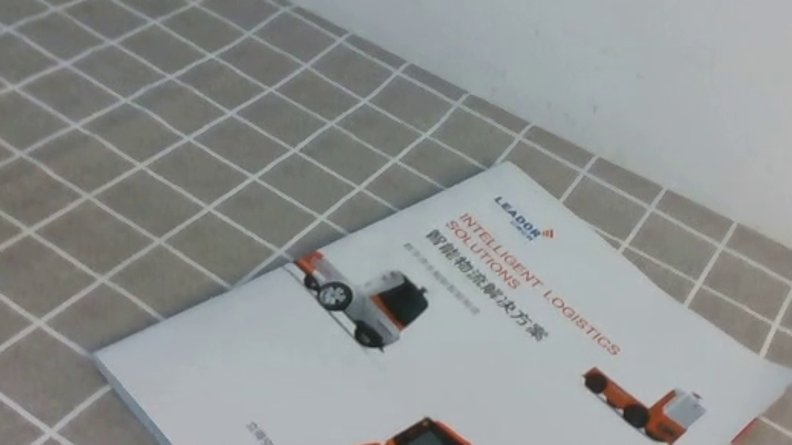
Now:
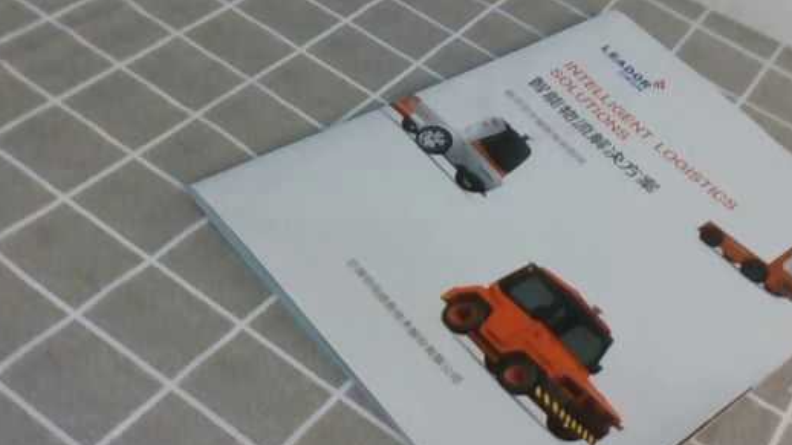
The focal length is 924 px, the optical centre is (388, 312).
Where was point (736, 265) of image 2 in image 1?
[618, 411]
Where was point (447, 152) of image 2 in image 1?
[347, 308]
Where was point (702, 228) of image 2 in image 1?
[587, 375]
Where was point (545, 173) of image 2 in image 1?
[440, 325]
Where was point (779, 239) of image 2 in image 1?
[658, 383]
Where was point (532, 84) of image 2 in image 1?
[430, 237]
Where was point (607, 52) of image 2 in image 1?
[500, 203]
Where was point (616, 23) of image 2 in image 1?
[509, 174]
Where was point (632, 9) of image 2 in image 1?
[524, 160]
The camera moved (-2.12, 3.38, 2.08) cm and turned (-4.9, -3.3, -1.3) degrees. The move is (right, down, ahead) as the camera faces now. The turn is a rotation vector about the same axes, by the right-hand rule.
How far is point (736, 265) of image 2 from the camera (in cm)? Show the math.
In image 1: (618, 411)
Lens distortion: small
Corrected for the turn = (618, 411) rotated by (4.9, 3.3, 1.3) degrees = (672, 338)
Disparity in y = 338 - 265 = 73 px
Pixels from centre = 338 - 312 = 26 px
Depth = (focal length * move down - pixels from centre * move ahead) / disparity = (924 * 3.38 - 26 * 2.08) / 73 = (3123.12 - 54.08) / 73 = 3069.04 / 73 = 42.0 cm
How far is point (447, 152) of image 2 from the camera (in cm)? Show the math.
In image 1: (347, 308)
Lens distortion: small
Corrected for the turn = (347, 308) rotated by (4.9, 3.3, 1.3) degrees = (401, 228)
Disparity in y = 228 - 152 = 76 px
Pixels from centre = 228 - 312 = -84 px
Depth = (focal length * move down - pixels from centre * move ahead) / disparity = (924 * 3.38 - (-84) * 2.08) / 76 = (3123.12 - (-174.72)) / 76 = 3297.84 / 76 = 43.4 cm
